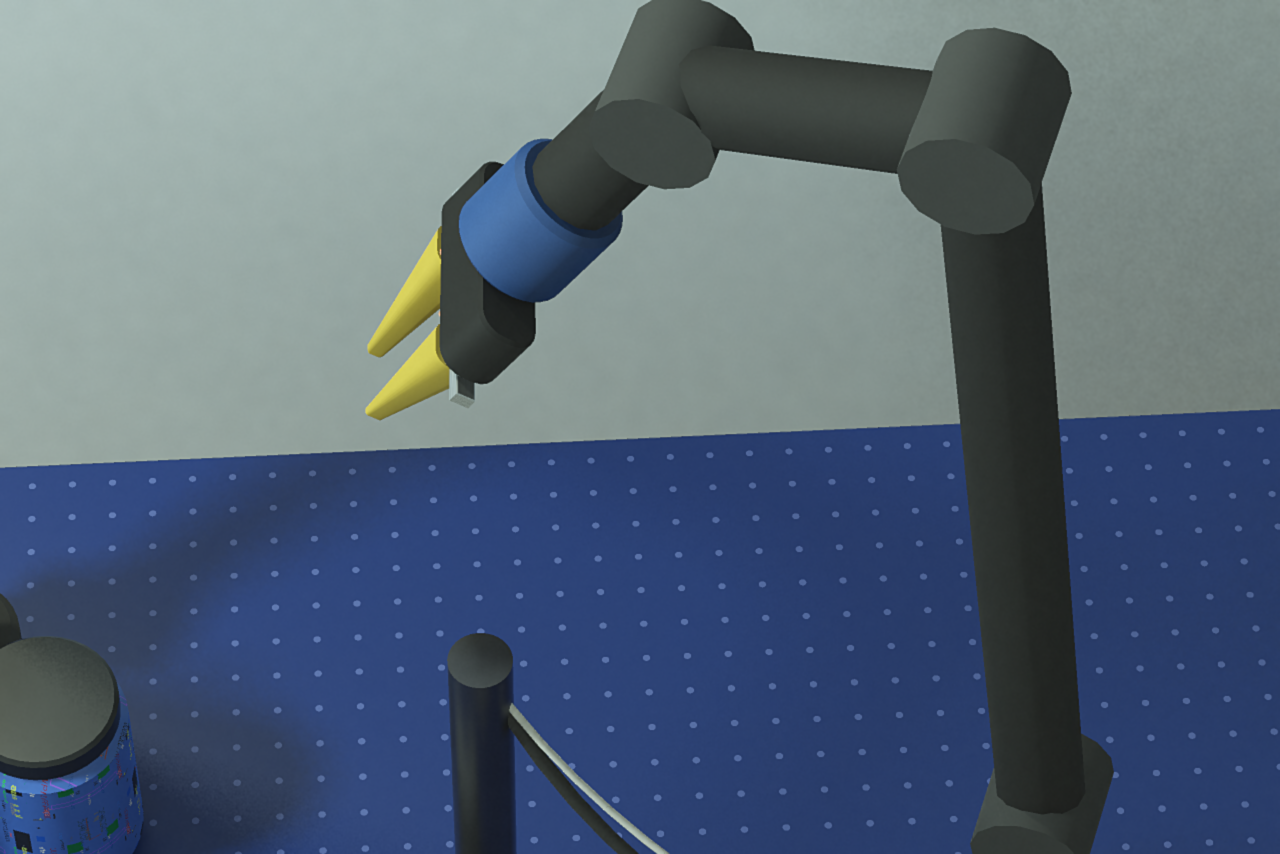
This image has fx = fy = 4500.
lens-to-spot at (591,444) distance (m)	2.37
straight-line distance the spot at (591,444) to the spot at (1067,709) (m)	0.48
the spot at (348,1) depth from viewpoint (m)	2.54
